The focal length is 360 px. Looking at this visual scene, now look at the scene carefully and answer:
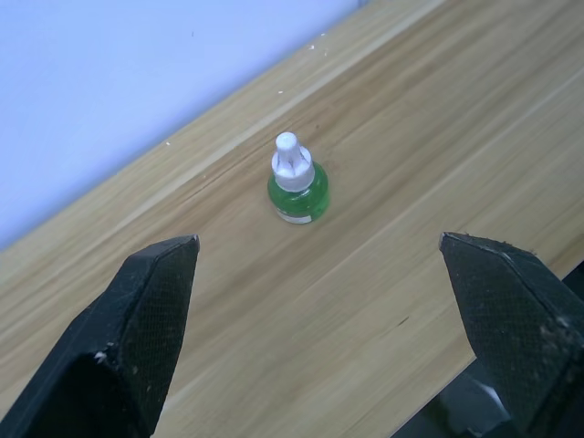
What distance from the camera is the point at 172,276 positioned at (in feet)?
0.261

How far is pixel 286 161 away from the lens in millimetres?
215

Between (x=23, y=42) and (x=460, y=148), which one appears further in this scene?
(x=460, y=148)

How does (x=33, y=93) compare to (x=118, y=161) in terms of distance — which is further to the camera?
(x=118, y=161)

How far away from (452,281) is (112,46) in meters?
0.255

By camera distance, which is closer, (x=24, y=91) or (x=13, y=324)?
(x=24, y=91)

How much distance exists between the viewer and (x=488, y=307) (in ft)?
0.256

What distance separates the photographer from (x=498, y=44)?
12.04 inches

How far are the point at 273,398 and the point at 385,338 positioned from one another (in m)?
0.080

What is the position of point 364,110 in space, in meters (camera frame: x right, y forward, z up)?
(0.060, 0.303, 0.090)

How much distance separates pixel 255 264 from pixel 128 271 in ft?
0.625

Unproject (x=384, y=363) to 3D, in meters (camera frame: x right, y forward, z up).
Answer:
(0.057, 0.221, -0.090)

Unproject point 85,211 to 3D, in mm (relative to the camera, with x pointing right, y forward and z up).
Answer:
(-182, 313, 6)

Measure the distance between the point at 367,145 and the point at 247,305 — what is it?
0.154 metres

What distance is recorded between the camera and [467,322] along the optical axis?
0.086m

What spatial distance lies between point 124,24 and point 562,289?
27.2 cm

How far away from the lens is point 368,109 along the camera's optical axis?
0.303m

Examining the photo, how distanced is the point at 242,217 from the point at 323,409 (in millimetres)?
145

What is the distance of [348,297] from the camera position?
240 millimetres

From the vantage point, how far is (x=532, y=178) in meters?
0.251

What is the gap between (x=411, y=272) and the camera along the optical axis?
23.9 centimetres
